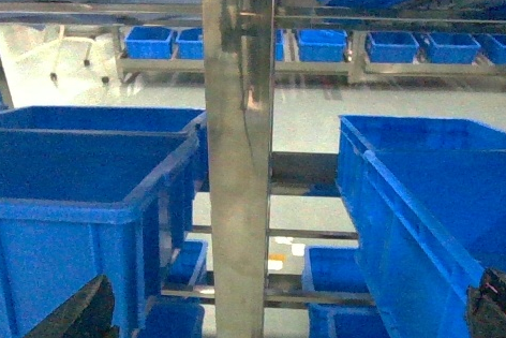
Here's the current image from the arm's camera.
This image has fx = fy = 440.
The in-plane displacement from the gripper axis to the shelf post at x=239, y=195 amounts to 2 cm left and 7 cm down.
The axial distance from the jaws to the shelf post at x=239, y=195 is 16 cm.
